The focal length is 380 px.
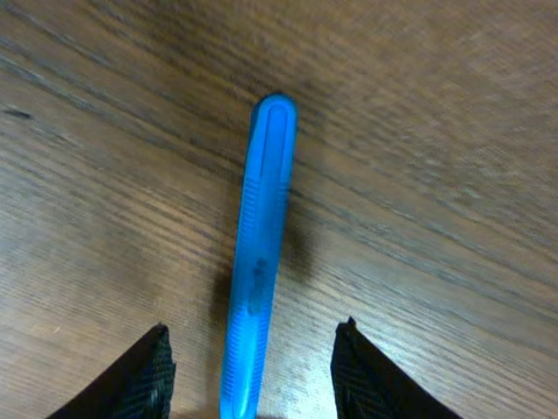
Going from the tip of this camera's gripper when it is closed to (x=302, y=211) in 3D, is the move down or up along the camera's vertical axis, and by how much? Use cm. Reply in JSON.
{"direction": "up", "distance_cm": 3.4}

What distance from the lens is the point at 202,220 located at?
0.332ft

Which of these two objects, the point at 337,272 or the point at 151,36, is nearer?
the point at 151,36

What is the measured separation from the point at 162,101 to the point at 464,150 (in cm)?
8.1

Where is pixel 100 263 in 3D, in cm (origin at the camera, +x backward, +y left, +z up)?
(-10.0, 4.9, -1.5)

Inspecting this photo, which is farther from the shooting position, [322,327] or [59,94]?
[322,327]

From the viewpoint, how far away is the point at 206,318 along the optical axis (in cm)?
10.9

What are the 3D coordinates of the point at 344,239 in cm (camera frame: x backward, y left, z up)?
(-10.8, -1.8, -0.8)

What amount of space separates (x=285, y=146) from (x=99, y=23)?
0.052 meters

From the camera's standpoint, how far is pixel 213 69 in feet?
0.300

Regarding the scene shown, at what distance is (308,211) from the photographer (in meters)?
0.105

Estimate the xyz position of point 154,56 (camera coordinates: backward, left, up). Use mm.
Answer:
(-89, 30, 37)

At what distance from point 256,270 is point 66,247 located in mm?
52

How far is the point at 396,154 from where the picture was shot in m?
0.104

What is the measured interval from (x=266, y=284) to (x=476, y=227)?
65 mm

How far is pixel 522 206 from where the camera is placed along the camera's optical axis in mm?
113

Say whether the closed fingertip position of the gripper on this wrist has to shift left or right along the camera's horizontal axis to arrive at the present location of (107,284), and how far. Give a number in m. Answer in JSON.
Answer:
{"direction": "left", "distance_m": 0.041}

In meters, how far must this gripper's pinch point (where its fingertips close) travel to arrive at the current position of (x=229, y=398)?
0.017

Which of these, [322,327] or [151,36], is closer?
[151,36]

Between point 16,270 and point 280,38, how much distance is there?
3.64 inches

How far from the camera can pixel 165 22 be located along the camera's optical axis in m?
0.087

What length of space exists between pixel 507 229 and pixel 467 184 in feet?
0.066

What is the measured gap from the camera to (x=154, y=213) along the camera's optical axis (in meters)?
0.099

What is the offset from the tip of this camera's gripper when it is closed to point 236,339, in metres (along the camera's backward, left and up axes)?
(0.000, 0.004, 0.001)

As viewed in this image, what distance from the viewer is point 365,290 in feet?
0.372
